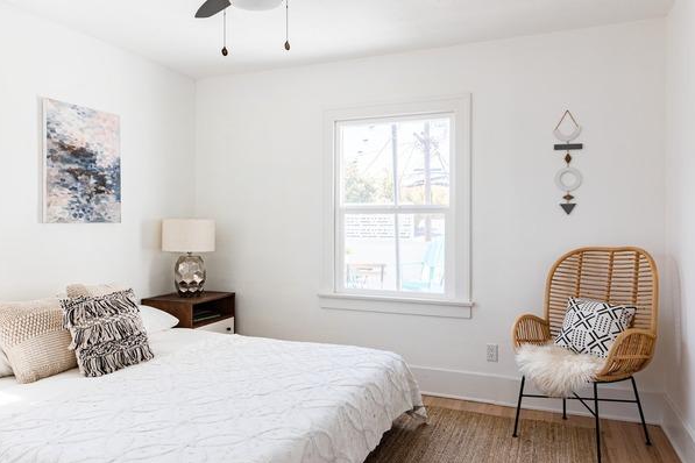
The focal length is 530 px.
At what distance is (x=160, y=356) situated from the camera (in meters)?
2.92

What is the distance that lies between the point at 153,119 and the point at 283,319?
1934 millimetres

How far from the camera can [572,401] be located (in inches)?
143

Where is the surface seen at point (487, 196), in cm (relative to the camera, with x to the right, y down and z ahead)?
(98, -25, 382)

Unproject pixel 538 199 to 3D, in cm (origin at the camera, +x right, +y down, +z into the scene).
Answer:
(129, -22, 370)

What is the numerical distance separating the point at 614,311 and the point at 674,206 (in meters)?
0.72

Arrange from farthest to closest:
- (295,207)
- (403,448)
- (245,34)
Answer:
(295,207)
(245,34)
(403,448)

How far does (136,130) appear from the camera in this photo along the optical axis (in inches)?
157

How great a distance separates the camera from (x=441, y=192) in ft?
13.1

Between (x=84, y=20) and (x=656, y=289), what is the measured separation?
12.5ft

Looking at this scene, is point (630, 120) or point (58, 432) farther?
point (630, 120)

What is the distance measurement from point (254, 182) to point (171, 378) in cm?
228

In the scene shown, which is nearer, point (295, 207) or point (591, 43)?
point (591, 43)

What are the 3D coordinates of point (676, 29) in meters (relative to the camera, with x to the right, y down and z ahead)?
(1.87, -1.15, 3.15)

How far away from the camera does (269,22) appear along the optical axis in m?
3.34

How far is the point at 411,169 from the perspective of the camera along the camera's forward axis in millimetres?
4087

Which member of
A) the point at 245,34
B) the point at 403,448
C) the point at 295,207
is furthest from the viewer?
the point at 295,207

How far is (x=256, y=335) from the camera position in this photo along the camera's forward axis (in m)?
4.48

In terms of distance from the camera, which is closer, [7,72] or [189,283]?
[7,72]

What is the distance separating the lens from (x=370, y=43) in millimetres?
3793

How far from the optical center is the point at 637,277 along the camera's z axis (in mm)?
3347

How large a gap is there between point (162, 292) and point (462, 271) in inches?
94.4

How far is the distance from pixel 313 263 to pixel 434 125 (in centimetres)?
143
